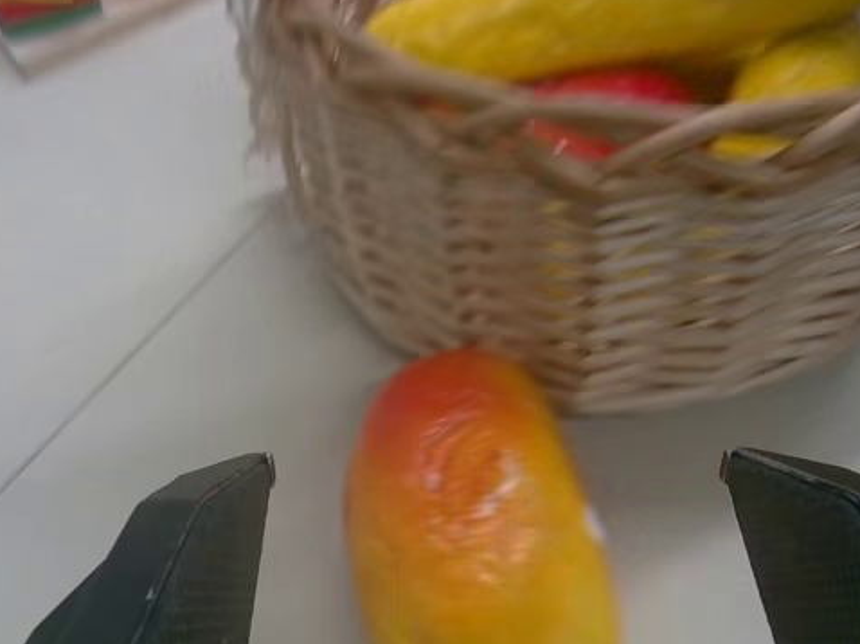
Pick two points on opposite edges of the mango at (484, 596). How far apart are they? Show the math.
True size ≈ 5.4 cm
Edges: (367, 628), (607, 563)
Size in pixels = √((607 - 367)² + (628 - 563)²) = 249 px
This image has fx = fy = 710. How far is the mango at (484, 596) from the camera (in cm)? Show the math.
Distance = focal length · true size / size in pixels = 710 · 5.4 / 249 = 15.4 cm
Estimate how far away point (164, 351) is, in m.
0.251
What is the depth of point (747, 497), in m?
0.097
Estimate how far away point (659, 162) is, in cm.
13.0
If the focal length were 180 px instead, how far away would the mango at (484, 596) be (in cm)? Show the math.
Distance = focal length · true size / size in pixels = 180 · 5.4 / 249 = 3.9 cm
